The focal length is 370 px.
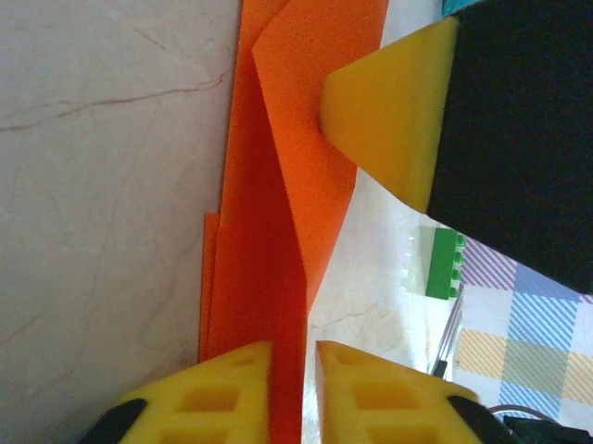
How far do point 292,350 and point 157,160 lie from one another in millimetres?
56

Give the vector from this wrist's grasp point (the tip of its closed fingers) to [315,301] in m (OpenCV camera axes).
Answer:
(0.008, -0.006, 0.043)

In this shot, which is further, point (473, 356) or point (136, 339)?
point (473, 356)

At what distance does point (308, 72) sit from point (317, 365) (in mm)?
81

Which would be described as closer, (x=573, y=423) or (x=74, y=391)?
(x=74, y=391)

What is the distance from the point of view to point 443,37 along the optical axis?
0.06 meters

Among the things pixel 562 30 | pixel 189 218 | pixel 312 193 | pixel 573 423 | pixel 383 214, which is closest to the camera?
pixel 562 30

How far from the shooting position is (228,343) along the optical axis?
3.54 inches

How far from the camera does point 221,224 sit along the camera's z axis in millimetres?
85

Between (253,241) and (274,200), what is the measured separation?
0.045 feet

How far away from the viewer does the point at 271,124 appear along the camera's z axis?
9.6 cm

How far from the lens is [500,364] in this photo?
0.62m

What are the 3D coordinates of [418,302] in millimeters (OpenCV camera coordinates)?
(106, 66, 303)

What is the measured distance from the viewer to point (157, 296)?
0.07m

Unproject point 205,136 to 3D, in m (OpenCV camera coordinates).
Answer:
(-0.019, -0.019, 0.079)

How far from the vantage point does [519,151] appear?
0.06m

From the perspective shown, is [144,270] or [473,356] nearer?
[144,270]

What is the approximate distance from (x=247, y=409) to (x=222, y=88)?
0.217 feet

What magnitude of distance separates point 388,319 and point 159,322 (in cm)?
18.1

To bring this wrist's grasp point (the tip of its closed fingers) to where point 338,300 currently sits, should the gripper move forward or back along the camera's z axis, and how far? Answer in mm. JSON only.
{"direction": "forward", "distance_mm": 62}

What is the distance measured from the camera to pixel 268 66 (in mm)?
92

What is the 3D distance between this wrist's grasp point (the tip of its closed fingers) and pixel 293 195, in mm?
47

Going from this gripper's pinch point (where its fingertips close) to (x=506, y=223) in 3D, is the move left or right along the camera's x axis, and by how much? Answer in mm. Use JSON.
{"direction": "right", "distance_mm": 39}

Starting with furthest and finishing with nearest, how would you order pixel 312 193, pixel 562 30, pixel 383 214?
pixel 383 214 > pixel 312 193 > pixel 562 30

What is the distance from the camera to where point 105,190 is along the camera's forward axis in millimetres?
61

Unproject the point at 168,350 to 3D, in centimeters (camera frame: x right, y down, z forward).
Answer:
(-2.6, 2.7, 7.7)

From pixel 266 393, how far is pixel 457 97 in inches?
2.54
